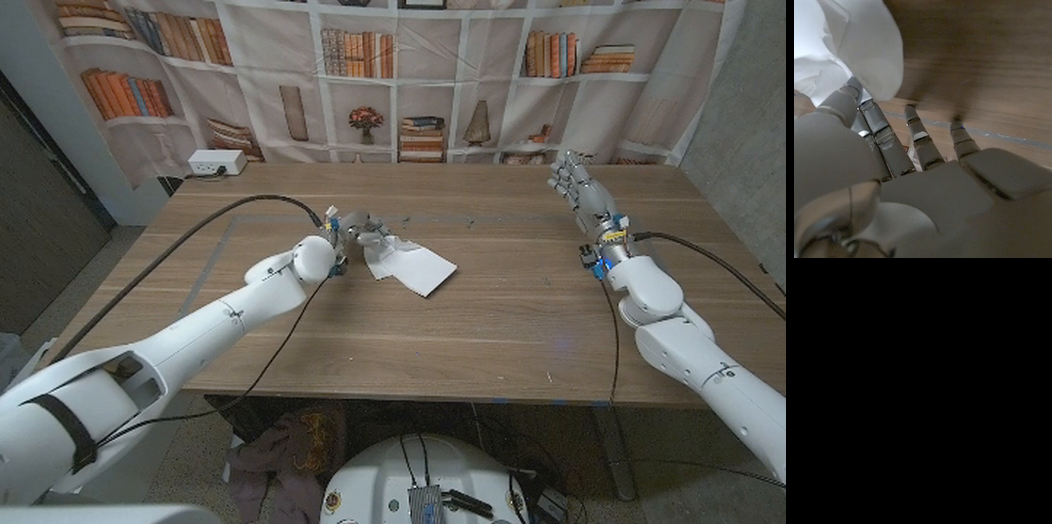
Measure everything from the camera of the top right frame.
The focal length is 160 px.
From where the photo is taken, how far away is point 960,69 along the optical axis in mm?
117

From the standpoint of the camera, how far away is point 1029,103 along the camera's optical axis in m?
0.142

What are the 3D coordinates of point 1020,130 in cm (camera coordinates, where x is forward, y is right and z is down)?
(19.2, 9.3, 0.2)

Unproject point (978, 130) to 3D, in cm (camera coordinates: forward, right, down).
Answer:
(21.9, 6.3, 0.2)

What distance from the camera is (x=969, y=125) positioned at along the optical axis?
0.209m

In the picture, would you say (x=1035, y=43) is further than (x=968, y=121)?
No

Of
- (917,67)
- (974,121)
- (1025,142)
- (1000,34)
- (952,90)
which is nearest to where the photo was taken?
(1000,34)

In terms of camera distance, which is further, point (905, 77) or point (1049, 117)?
point (1049, 117)

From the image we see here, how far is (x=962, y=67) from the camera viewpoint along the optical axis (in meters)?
0.115

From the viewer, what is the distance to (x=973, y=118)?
18.9cm

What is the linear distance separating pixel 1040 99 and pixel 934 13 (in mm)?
95

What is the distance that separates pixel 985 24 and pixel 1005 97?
0.223 feet

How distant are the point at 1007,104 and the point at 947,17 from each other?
3.51 inches

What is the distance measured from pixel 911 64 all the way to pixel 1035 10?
66 mm

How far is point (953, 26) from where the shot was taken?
8.7cm

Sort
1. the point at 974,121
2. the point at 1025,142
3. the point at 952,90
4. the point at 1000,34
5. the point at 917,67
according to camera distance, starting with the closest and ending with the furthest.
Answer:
the point at 1000,34 → the point at 917,67 → the point at 952,90 → the point at 974,121 → the point at 1025,142

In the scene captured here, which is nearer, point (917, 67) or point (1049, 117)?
point (917, 67)

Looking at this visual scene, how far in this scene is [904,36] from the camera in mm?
95

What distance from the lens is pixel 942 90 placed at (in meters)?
0.146

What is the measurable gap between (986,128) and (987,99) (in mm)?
66

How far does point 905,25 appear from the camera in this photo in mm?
89

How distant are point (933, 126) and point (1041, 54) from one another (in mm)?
157

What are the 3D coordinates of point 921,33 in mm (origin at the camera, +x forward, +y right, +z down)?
(92, -2, -49)
